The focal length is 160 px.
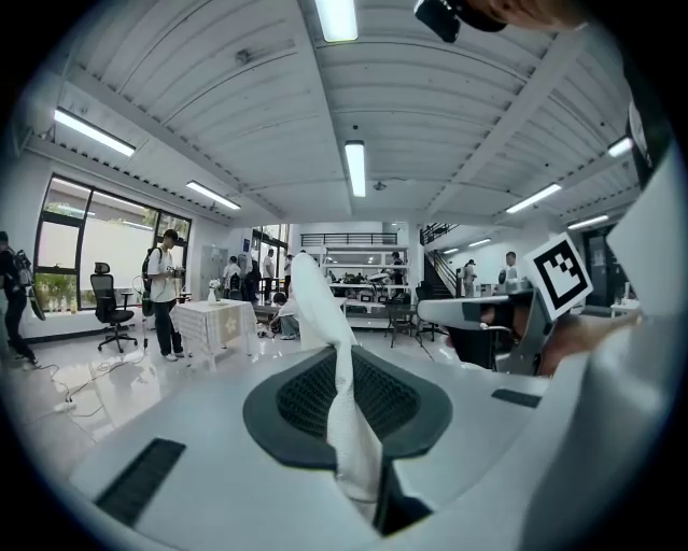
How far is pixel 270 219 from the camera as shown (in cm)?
404.1

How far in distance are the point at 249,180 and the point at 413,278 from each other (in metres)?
3.865

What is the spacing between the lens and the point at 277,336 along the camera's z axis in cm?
280.3

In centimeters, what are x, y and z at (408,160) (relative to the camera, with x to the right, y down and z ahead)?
(94.9, -167.0, 197.4)

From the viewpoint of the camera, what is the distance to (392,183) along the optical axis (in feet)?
8.610

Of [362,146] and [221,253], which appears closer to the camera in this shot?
[362,146]

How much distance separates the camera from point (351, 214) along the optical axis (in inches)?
150.14

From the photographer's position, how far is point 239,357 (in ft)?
6.041

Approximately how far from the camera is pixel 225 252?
3.838m

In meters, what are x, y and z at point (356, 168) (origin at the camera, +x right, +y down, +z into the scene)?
(0.160, -1.303, 1.749)

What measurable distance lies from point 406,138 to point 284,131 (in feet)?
4.798

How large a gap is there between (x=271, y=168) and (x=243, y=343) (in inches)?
112.27

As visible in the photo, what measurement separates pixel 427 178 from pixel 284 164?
7.681 ft

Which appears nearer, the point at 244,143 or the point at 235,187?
the point at 244,143

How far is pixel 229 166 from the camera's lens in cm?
189.5

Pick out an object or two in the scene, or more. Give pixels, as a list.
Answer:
- fabric (340, 373)

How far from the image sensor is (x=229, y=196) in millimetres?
2753

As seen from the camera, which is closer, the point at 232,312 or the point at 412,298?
the point at 232,312
